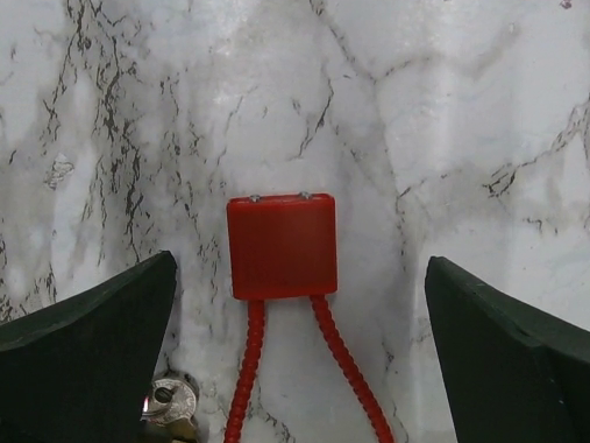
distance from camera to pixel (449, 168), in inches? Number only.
6.3
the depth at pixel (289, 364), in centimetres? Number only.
16.3
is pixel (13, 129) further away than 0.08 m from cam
yep
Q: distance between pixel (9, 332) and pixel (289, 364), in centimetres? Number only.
9.6
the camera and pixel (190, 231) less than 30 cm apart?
yep
